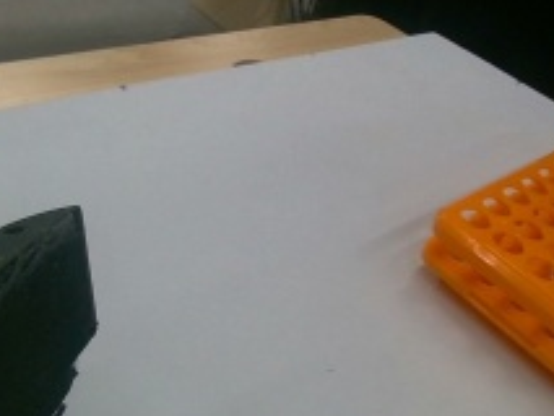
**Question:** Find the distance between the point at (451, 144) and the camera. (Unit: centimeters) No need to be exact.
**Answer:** Approx. 47 cm.

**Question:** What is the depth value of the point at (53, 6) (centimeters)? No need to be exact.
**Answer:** Approx. 216 cm.

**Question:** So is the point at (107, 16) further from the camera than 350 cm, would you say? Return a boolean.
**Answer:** False

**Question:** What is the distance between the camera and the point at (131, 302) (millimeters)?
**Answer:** Approx. 290 mm.

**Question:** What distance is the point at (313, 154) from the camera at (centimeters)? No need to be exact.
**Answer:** Approx. 42 cm.

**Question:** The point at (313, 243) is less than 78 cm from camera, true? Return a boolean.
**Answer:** True

